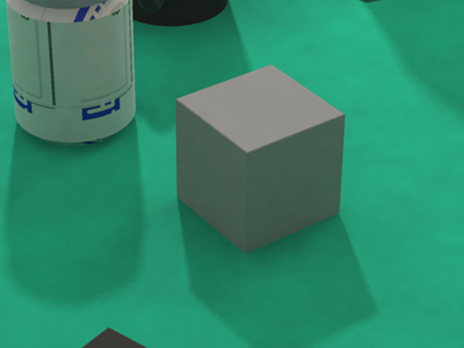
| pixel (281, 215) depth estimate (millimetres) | 707 |
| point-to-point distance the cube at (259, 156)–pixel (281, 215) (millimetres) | 40 |
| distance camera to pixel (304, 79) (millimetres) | 836 |
